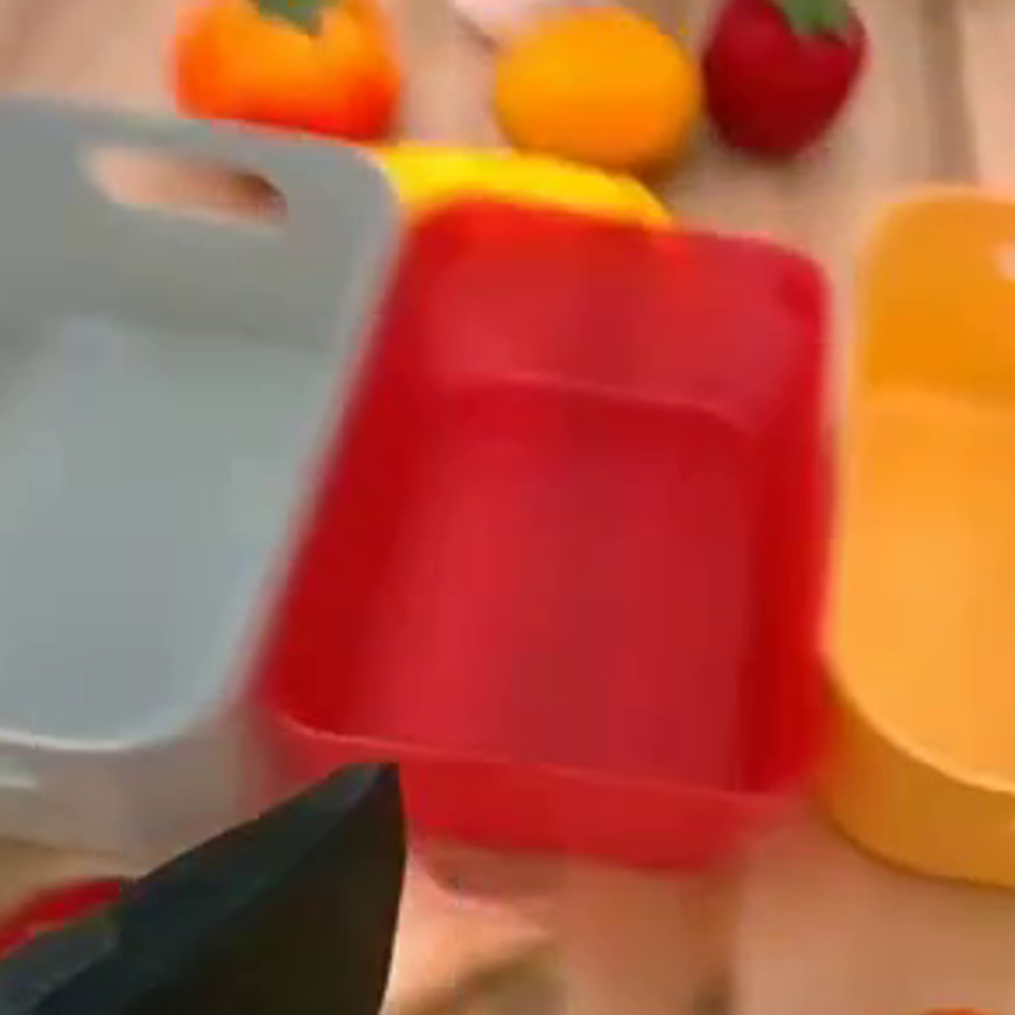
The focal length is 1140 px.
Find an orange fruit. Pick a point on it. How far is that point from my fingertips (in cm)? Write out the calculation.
Where the fingertips would meet: at (739, 819), depth ≈ 11.0 cm
Orange fruit: at (596, 89), depth ≈ 41.3 cm
Ahead = object depth − fingertip depth = 41.3 − 11.0 = 30.3 cm
Right of the fingertips ≈ -2.4 cm
Down from the fingertips ≈ -21.3 cm
Straight-line distance = √(ahead² + right² + down²) = √(30.3² + (-2.4)² + (-21.3)²) = 37.1 cm
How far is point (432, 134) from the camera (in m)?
0.453
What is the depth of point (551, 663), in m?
0.327
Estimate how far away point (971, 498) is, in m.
0.377
